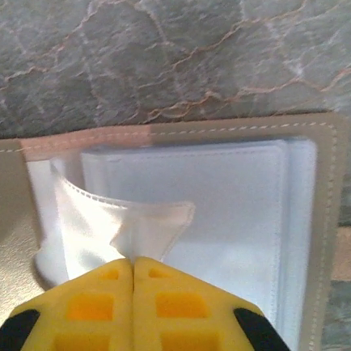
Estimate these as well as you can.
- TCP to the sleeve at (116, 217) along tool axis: 24mm.
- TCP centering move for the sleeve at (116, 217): 7mm to the left / 2mm up.
